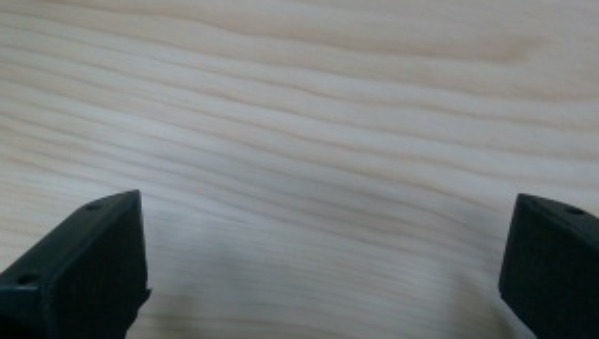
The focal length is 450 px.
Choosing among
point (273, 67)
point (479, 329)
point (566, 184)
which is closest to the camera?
point (479, 329)

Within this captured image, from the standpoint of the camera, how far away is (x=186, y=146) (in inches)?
5.05

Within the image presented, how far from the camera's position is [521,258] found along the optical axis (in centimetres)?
8.8

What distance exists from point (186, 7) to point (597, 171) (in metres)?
0.137

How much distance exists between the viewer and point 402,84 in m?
0.140

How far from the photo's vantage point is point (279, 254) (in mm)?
111

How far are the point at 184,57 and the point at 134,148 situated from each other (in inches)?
1.47

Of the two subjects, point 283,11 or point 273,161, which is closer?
point 273,161

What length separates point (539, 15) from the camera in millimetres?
156

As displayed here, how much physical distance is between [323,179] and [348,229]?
0.62 inches

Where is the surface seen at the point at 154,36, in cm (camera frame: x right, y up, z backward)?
(-4.9, 4.5, -15.2)

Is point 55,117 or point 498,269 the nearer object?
point 498,269

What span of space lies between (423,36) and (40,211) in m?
0.127

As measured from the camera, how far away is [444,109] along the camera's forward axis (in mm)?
135

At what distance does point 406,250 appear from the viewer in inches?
4.40

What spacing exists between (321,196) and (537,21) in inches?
3.84

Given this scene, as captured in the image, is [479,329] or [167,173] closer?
[479,329]

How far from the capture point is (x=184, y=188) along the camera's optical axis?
12.1 cm

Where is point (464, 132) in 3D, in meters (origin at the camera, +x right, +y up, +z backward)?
(0.047, 0.010, -0.131)

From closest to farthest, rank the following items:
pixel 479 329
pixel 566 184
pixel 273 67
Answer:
pixel 479 329, pixel 566 184, pixel 273 67

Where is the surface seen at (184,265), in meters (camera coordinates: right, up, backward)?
(-0.029, -0.024, -0.109)

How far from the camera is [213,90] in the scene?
0.458ft
